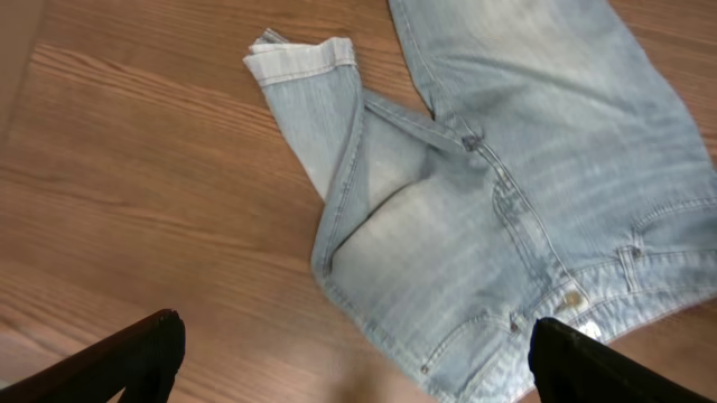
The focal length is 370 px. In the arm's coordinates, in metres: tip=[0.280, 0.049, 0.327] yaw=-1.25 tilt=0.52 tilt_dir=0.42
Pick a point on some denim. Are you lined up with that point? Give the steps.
Denim: pixel (521, 207)
Going straight down, the gripper lands at: (374, 247)
Offset right in the image ≈ 0.169 m
Offset up in the image ≈ 0.049 m
Image right, in the arm's axes = (cos(yaw), sin(yaw)) = (cos(-1.25), sin(-1.25)) = (0.315, -0.949)
Image up, in the arm's axes = (-sin(yaw), cos(yaw)) = (0.949, 0.315)
Move = offset right * image right + offset up * image up = 0.169 * (0.315, -0.949) + 0.049 * (0.949, 0.315) = (0.100, -0.145) m
Goal = tip + move = (0.280, 0.049) + (0.100, -0.145) = (0.380, -0.096) m
Distance to move = sqrt(0.100^2 + (-0.145)^2) = 0.176 m
Lined up (within 0.02 m)? 0.176 >= 0.02, so no
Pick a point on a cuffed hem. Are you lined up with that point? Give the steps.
Cuffed hem: pixel (280, 62)
Going straight down, the gripper lands at: (374, 247)
Offset right in the image ≈ -0.107 m
Offset up in the image ≈ 0.210 m
Image right, in the arm's axes = (cos(yaw), sin(yaw)) = (cos(-1.25), sin(-1.25)) = (0.315, -0.949)
Image up, in the arm's axes = (-sin(yaw), cos(yaw)) = (0.949, 0.315)
Move = offset right * image right + offset up * image up = -0.107 * (0.315, -0.949) + 0.210 * (0.949, 0.315) = (0.166, 0.168) m
Goal = tip + move = (0.280, 0.049) + (0.166, 0.168) = (0.446, 0.217) m
Distance to move = sqrt(0.166^2 + 0.168^2) = 0.236 m
Lined up (within 0.02 m)? 0.236 >= 0.02, so no
